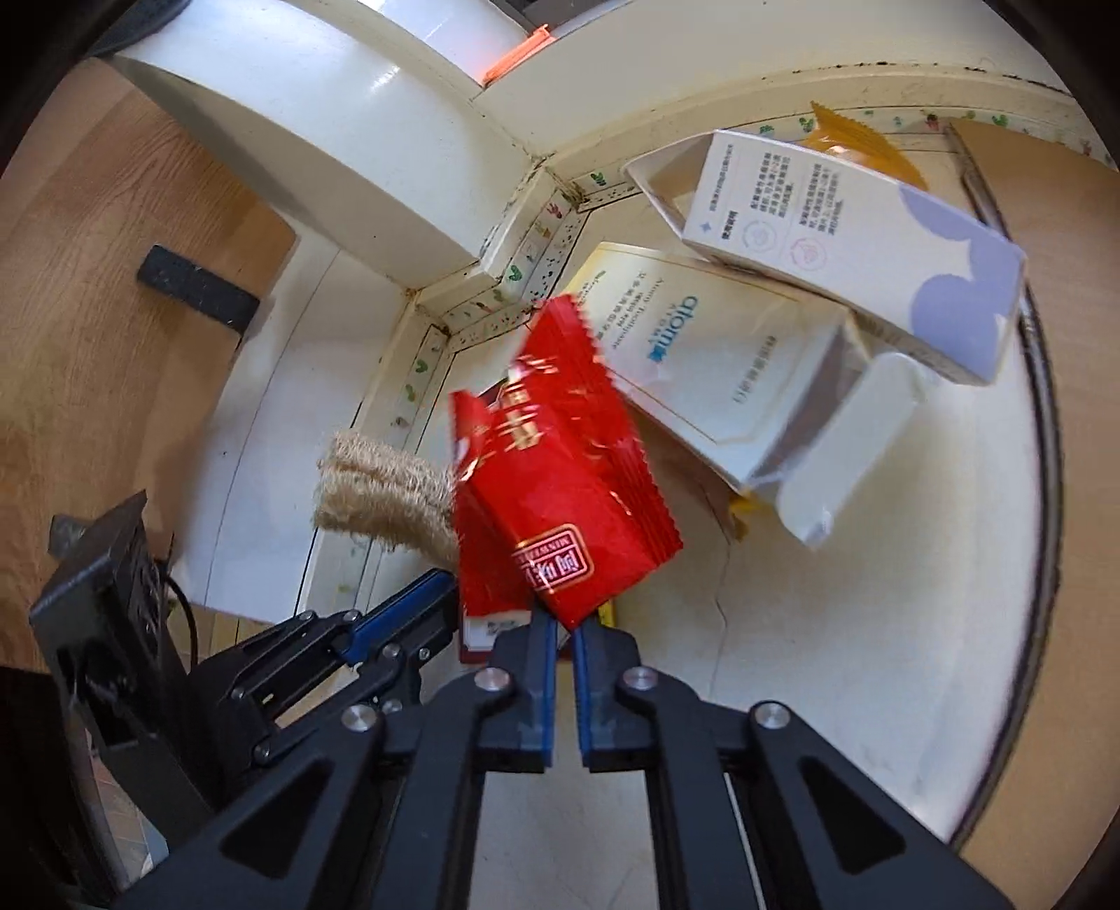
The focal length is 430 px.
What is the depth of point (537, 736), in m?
0.07
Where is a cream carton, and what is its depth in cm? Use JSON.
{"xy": [756, 371], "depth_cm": 9.3}
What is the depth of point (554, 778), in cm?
13.7
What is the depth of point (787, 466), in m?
0.09
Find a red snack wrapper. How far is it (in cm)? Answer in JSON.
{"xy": [558, 500], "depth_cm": 10.3}
